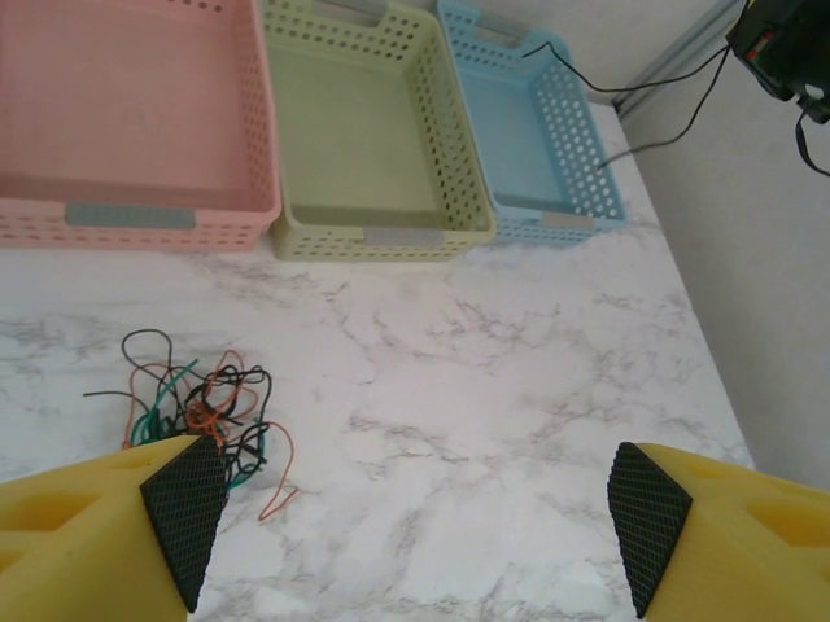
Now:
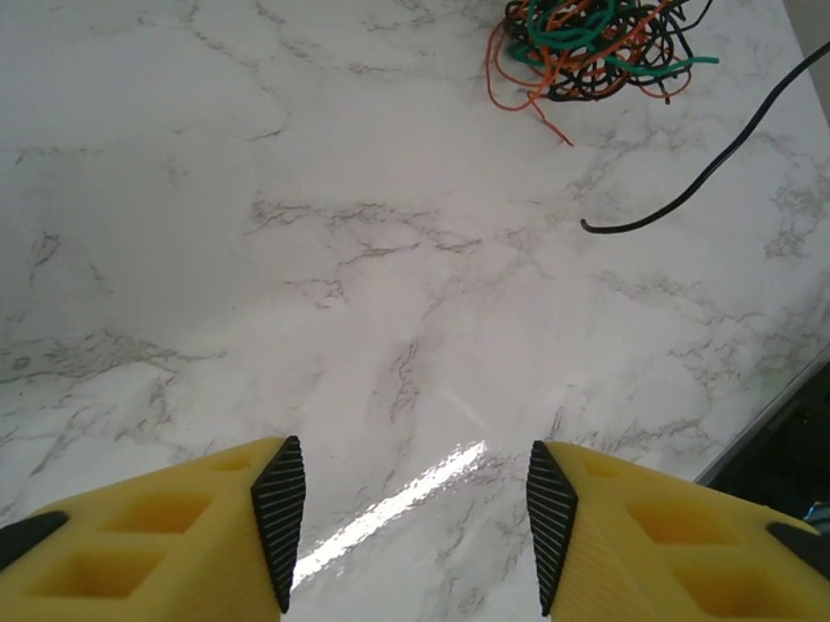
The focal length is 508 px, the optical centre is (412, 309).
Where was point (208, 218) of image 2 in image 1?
[328, 421]
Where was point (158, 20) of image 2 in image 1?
[329, 322]
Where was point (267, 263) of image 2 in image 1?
[350, 450]
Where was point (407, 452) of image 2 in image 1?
[401, 577]
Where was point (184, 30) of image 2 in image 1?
[339, 328]
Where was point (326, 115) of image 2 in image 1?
[396, 376]
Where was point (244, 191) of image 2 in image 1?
[348, 410]
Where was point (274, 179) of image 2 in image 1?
[363, 406]
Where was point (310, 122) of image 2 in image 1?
[387, 379]
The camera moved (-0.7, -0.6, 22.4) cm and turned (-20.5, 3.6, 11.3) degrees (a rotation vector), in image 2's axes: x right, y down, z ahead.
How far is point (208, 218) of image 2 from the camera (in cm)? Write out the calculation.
Same point in image 1: (328, 421)
Lens distortion: small
Corrected for the turn = (328, 421) rotated by (20.5, -3.6, -11.3) degrees = (302, 256)
Shift in x = 302 − 208 = 94 px
Pixels from centre = 302 − 412 = -110 px
Depth = (focal length × move right − pixels from centre × move ahead) / shift = (508 × (-0.7) − (-110) × 22.4) / 94 = (-355.6 − (-2464)) / 94 = 2108.4 / 94 = 22.4 cm
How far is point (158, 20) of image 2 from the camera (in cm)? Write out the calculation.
Same point in image 1: (329, 322)
Lens distortion: small
Corrected for the turn = (329, 322) rotated by (20.5, -3.6, -11.3) degrees = (276, 155)
Shift in y = 155 − 20 = 135 px
Pixels from centre = 155 − 309 = -154 px
Depth = (focal length × move down − pixels from centre × move ahead) / shift = (508 × (-0.6) − (-154) × 22.4) / 135 = (-304.8 − (-3449.6)) / 135 = 3144.8 / 135 = 23.3 cm
